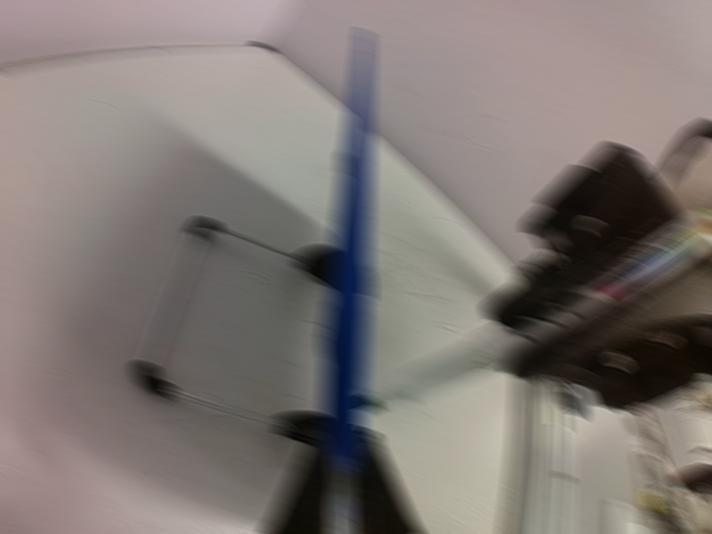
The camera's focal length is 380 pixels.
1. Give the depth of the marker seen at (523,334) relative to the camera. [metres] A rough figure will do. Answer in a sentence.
From the viewpoint of this photo, the marker seen at (523,334) is 0.08 m away.
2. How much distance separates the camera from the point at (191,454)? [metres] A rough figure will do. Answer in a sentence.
The camera is separated from the point at (191,454) by 0.20 m.
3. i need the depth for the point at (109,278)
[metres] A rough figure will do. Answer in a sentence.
The point at (109,278) lies at roughly 0.23 m from the camera.
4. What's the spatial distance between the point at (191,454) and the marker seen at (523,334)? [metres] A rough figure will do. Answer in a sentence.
Going straight from the point at (191,454) to the marker seen at (523,334) covers 0.20 m.
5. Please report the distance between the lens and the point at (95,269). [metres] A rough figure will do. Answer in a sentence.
Seen from the camera, the point at (95,269) lies at a depth of 0.23 m.
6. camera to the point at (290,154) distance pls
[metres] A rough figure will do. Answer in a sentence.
From the viewpoint of this photo, the point at (290,154) is 0.48 m away.
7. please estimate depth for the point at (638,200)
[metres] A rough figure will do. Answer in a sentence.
From where the picture was taken, the point at (638,200) is about 0.10 m away.
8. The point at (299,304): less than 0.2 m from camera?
No.
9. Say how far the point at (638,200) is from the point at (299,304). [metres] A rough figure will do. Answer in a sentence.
From the point at (638,200) to the point at (299,304) it is 0.28 m.
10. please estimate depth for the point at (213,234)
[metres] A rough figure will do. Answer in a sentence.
The camera sees the point at (213,234) at a depth of 0.32 m.
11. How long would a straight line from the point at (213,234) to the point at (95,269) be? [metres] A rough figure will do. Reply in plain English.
Straight-line distance, the point at (213,234) to the point at (95,269): 0.11 m.
